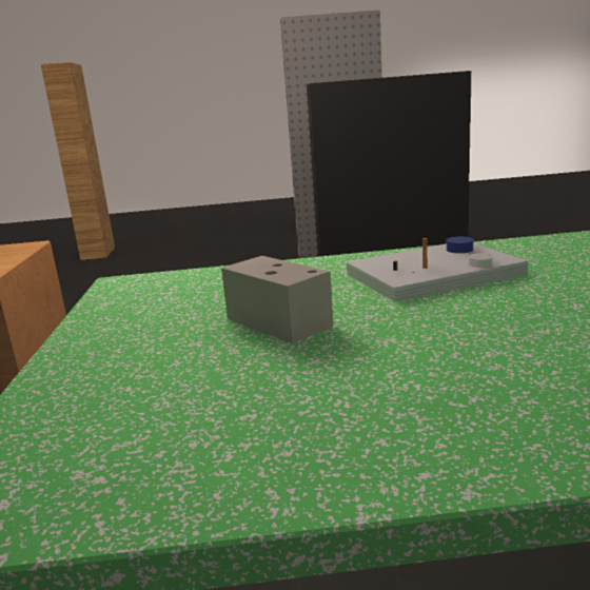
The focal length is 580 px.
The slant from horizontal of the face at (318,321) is 90 degrees.
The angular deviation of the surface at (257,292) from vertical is 0 degrees.
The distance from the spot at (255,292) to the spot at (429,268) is 22.0 cm.
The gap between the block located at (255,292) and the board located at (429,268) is 8.6 cm.
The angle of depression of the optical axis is 19 degrees.
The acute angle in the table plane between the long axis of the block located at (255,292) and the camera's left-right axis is 48 degrees.
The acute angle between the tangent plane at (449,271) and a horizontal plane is 2 degrees.
